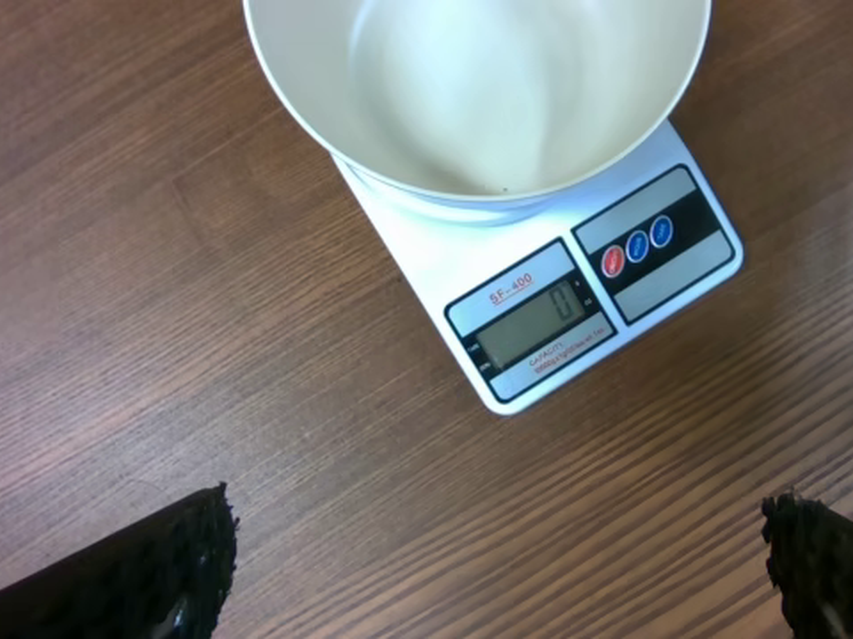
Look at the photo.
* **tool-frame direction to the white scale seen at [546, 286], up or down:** down
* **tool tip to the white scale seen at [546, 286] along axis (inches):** 7.4
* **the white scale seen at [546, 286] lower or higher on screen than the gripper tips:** higher
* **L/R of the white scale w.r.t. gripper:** right
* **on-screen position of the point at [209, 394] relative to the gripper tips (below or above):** above
